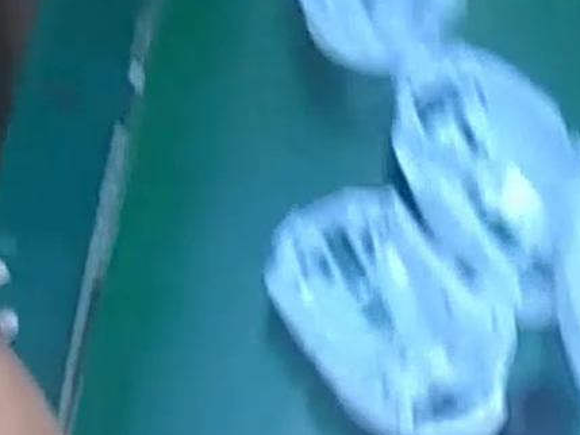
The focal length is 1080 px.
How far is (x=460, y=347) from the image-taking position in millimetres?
403

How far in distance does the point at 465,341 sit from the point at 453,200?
60 mm

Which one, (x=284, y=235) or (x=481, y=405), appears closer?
(x=481, y=405)

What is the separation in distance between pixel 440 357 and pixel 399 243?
5.6 cm

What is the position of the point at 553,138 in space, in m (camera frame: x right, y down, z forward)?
(0.111, -0.033, 0.459)

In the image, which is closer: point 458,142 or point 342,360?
point 342,360

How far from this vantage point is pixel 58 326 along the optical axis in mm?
441

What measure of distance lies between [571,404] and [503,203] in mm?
93

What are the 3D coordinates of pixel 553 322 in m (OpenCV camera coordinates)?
(0.102, 0.040, 0.420)

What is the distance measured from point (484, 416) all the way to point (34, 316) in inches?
7.35

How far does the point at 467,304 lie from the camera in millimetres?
406

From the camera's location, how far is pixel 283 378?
42.9 cm

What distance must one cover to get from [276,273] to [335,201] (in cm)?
4.1

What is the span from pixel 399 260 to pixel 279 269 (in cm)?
5.0

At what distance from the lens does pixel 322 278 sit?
440 millimetres

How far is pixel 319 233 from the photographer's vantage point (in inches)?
17.33

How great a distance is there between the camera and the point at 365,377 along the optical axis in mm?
403

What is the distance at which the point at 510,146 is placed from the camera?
1.512ft

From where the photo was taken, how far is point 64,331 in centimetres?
44.0

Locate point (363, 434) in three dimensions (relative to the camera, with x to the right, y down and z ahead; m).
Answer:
(0.027, 0.081, 0.402)
